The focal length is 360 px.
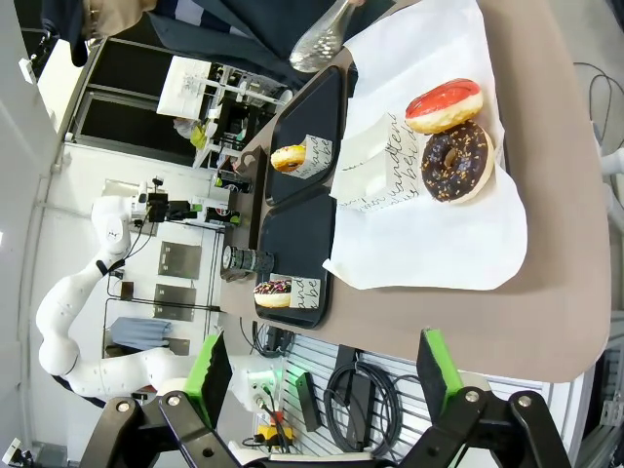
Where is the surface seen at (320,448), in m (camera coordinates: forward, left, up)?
(0.775, -0.033, -0.499)

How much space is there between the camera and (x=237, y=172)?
1126 millimetres

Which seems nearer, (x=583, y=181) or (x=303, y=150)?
(x=583, y=181)

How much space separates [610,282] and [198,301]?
3716mm

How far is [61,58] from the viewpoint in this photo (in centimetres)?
230.0

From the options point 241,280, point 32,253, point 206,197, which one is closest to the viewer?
point 241,280

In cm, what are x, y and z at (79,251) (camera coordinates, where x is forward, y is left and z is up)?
(283.0, 210.0, -5.5)

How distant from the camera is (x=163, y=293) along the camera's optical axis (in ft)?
11.190

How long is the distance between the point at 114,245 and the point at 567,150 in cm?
103.1

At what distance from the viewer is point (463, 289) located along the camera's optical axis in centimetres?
36.1

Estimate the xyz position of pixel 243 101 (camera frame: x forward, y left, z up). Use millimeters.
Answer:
(3065, 585, 1318)

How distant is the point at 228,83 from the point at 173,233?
1.591 metres

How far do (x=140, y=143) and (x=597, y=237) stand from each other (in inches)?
138.30

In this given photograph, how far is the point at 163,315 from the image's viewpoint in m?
3.449

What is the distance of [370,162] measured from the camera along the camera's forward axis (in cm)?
46.5

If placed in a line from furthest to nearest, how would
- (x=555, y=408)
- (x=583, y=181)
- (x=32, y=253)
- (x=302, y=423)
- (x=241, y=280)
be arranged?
(x=32, y=253)
(x=241, y=280)
(x=302, y=423)
(x=555, y=408)
(x=583, y=181)

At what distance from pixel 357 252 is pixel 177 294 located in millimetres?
3348

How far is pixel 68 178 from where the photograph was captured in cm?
275.6

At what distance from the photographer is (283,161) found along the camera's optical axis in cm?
66.3

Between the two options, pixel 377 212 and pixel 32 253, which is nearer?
pixel 377 212

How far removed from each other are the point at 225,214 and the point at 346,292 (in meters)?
0.617

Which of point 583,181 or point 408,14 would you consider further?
point 408,14

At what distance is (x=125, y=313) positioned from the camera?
3.239 meters
